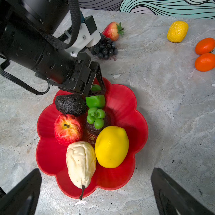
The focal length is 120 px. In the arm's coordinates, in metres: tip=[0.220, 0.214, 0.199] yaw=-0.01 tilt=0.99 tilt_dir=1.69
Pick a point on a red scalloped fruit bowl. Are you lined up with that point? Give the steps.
Red scalloped fruit bowl: pixel (123, 104)
Going straight down, the gripper lands at: (110, 176)
Gap right in the image ≈ 0.041 m
Gap up in the image ≈ 0.145 m
Image right, in the arm's axes = (cos(yaw), sin(yaw)) = (cos(-0.01), sin(-0.01)) = (1.000, -0.010)
Image up, in the arm's axes = (-sin(yaw), cos(yaw)) = (0.010, 1.000)
Move = gap right × image right + gap up × image up = 0.041 × (1.000, -0.010) + 0.145 × (0.010, 1.000) = (0.042, 0.145) m
Target = tip + move = (0.220, 0.214) + (0.042, 0.145) = (0.262, 0.359) m
Distance to move = √(0.042² + 0.145²) = 0.151 m
Lined up (within 0.02 m)? 0.151 ≥ 0.02, so no
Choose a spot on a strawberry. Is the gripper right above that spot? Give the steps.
Strawberry: pixel (112, 30)
Going straight down, the gripper lands at: (110, 176)
Gap right in the image ≈ 0.034 m
Gap up in the image ≈ 0.401 m
Image right, in the arm's axes = (cos(yaw), sin(yaw)) = (cos(-0.01), sin(-0.01)) = (1.000, -0.010)
Image up, in the arm's axes = (-sin(yaw), cos(yaw)) = (0.010, 1.000)
Move = gap right × image right + gap up × image up = 0.034 × (1.000, -0.010) + 0.401 × (0.010, 1.000) = (0.038, 0.401) m
Target = tip + move = (0.220, 0.214) + (0.038, 0.401) = (0.258, 0.615) m
Distance to move = √(0.038² + 0.401²) = 0.403 m
Lined up (within 0.02 m)? 0.403 ≥ 0.02, so no
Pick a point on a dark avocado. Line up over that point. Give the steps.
Dark avocado: pixel (70, 104)
Going straight down, the gripper lands at: (110, 176)
Gap right in the image ≈ -0.084 m
Gap up in the image ≈ 0.143 m
Image right, in the arm's axes = (cos(yaw), sin(yaw)) = (cos(-0.01), sin(-0.01)) = (1.000, -0.010)
Image up, in the arm's axes = (-sin(yaw), cos(yaw)) = (0.010, 1.000)
Move = gap right × image right + gap up × image up = -0.084 × (1.000, -0.010) + 0.143 × (0.010, 1.000) = (-0.083, 0.144) m
Target = tip + move = (0.220, 0.214) + (-0.083, 0.144) = (0.137, 0.358) m
Distance to move = √((-0.083)² + 0.144²) = 0.166 m
Lined up before the move (within 0.02 m)? 0.166 ≥ 0.02, so no
